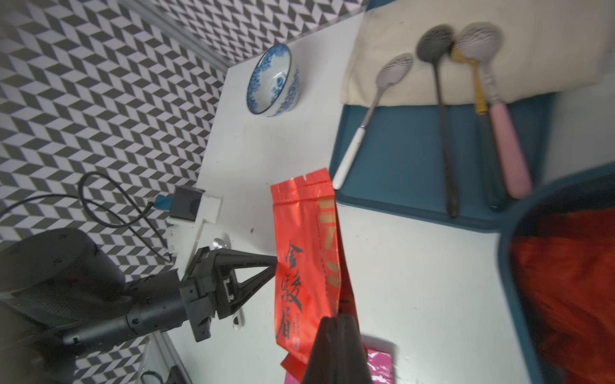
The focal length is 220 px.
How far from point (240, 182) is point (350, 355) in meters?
0.44

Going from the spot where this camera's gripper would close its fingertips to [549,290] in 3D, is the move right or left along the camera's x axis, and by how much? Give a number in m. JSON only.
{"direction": "right", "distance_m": 0.130}

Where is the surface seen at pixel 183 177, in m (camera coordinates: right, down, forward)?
(-0.397, -0.059, 0.626)

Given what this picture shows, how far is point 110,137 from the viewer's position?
498 mm

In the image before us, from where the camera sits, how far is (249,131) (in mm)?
482

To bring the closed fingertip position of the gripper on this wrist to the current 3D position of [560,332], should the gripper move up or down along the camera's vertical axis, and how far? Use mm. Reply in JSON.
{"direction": "down", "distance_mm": 26}

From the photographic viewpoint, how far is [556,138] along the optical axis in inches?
6.98

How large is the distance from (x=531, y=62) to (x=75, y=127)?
2.449 ft

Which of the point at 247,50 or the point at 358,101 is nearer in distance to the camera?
the point at 358,101

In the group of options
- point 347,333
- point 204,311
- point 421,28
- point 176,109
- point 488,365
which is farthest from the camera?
point 176,109

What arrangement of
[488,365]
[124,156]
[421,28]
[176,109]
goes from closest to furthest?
[488,365]
[421,28]
[124,156]
[176,109]

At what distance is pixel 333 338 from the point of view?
0.08m

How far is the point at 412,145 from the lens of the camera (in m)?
0.25

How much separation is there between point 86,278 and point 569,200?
0.39m

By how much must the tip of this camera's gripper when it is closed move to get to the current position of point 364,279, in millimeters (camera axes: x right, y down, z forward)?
(49, 38, 159)

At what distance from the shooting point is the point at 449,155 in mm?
220

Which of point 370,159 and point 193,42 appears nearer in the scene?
point 370,159

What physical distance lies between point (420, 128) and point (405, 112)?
30 millimetres

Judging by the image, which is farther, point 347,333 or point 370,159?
point 370,159

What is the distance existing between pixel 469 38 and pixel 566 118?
110 mm

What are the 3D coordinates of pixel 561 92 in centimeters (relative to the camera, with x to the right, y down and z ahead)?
(18.8, -7.8, 16.6)

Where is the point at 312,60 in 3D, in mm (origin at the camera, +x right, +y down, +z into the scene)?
(-11, -237, 393)

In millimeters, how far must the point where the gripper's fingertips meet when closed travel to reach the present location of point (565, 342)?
158

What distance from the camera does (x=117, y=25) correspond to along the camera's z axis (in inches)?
18.51

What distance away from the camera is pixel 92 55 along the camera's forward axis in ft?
1.49

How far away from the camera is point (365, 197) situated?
27.1 centimetres

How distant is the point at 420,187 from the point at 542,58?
0.442 ft
